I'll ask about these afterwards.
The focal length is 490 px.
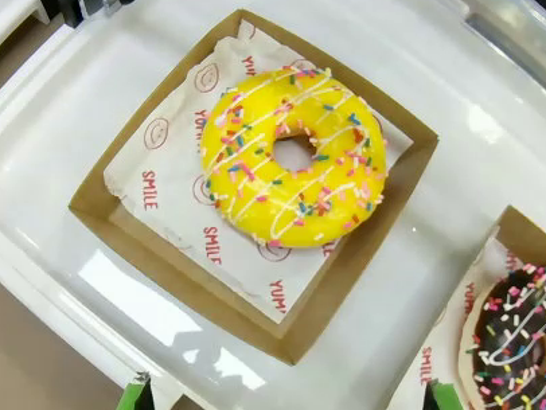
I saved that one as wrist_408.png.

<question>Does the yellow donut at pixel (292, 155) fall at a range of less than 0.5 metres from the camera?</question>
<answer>Yes.</answer>
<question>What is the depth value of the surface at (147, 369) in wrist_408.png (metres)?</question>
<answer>Its depth is about 0.210 metres.</answer>
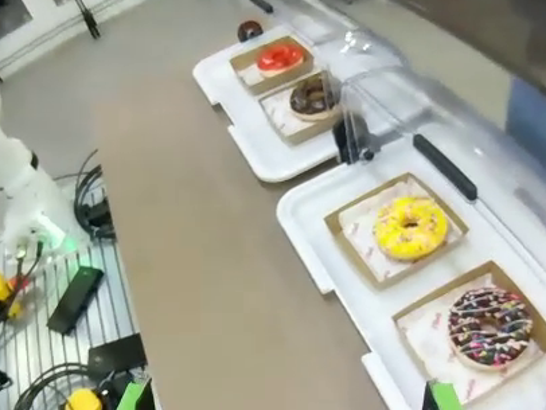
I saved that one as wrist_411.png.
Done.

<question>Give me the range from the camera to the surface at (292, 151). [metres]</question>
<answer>The surface at (292, 151) sits about 0.783 metres away.</answer>
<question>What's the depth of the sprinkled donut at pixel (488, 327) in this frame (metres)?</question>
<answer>Roughly 0.470 metres.</answer>
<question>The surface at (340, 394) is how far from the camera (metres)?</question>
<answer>Its depth is about 0.508 metres.</answer>
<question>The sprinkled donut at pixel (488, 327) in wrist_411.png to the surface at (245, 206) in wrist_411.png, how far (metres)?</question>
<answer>Estimated: 0.401 metres.</answer>
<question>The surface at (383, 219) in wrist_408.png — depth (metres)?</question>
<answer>Its depth is about 0.238 metres.</answer>
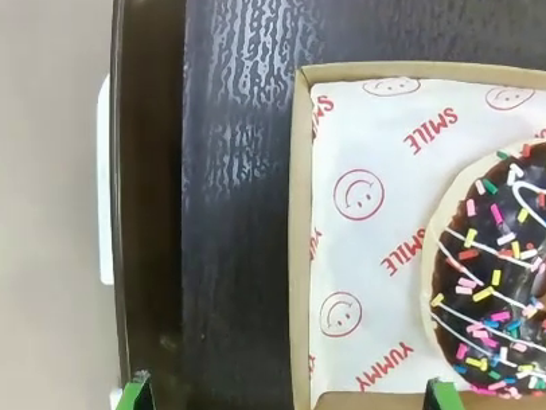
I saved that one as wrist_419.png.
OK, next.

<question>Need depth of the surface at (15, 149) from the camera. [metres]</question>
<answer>That's 0.365 metres.</answer>
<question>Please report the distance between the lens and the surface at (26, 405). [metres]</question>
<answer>Around 0.407 metres.</answer>
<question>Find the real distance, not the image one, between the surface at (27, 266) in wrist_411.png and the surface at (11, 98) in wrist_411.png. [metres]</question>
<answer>Roughly 3.158 metres.</answer>
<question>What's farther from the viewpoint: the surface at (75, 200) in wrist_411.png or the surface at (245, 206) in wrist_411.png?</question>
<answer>The surface at (75, 200) in wrist_411.png, it's more distant.</answer>
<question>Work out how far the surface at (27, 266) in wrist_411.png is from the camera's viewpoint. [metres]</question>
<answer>Approximately 0.955 metres.</answer>
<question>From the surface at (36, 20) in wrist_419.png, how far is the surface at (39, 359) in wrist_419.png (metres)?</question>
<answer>It's about 0.298 metres.</answer>
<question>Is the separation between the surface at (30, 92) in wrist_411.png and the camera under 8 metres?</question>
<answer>Yes.</answer>
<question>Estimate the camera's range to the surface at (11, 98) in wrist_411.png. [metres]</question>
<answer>It's roughly 3.500 metres from the lens.</answer>
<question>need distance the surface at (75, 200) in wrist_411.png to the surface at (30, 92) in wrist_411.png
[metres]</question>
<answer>That's roughly 2.917 metres.</answer>
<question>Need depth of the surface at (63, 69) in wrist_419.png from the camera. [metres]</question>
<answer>I'd estimate 0.356 metres.</answer>
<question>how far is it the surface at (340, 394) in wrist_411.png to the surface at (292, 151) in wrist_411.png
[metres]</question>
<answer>That's roughly 0.406 metres.</answer>
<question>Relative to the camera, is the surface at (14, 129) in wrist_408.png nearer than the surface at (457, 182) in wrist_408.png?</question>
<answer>Yes.</answer>
